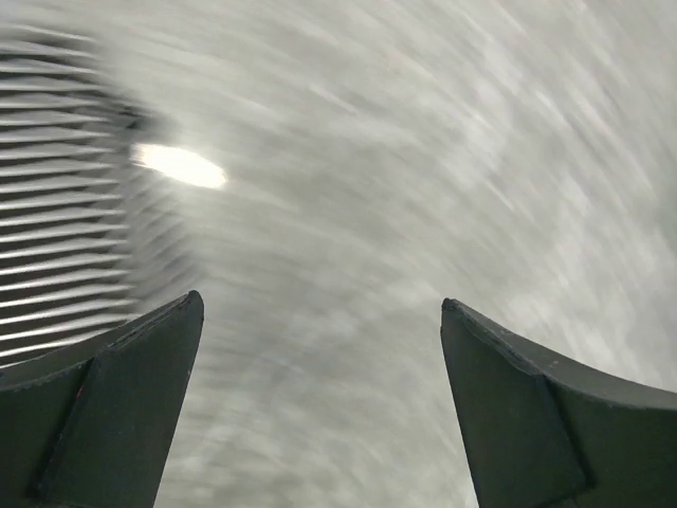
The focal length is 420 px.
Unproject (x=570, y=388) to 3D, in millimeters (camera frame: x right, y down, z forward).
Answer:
(41, 23, 72)

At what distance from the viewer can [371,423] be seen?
365 millimetres

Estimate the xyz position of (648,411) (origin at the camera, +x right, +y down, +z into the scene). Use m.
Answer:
(0.038, 0.019, 0.050)

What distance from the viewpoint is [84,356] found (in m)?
0.088

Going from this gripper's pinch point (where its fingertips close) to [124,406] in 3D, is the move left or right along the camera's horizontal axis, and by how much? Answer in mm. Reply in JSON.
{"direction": "left", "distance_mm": 44}

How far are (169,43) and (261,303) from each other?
19.6 cm

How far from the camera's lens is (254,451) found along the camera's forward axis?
33.3 cm

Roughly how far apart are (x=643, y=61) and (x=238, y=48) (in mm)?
410

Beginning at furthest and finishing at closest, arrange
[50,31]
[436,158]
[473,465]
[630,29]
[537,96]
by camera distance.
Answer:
[630,29], [537,96], [436,158], [50,31], [473,465]

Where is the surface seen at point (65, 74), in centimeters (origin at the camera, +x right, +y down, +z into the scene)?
(-17.7, -11.8, 26.6)

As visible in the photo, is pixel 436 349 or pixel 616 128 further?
pixel 616 128

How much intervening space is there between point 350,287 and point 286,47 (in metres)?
0.193

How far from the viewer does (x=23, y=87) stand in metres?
0.260

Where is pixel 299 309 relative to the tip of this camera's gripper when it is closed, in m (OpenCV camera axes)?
(-0.024, 0.025, 0.184)

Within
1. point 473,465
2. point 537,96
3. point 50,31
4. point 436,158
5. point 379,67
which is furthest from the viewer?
point 537,96

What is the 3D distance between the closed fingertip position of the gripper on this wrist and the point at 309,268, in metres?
0.184

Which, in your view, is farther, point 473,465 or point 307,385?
point 307,385

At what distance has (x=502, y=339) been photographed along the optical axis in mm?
102

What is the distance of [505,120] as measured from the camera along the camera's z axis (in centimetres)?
37.6

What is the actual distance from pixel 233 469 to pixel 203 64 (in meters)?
0.310

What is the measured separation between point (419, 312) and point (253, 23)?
0.875ft

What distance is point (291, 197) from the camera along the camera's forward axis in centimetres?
32.2

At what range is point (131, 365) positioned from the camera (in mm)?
98

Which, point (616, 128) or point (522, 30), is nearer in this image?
point (522, 30)

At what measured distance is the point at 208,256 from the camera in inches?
12.08

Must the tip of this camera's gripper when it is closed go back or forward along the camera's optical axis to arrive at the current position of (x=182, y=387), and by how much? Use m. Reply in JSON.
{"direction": "back", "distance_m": 0.018}

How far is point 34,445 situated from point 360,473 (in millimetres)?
347
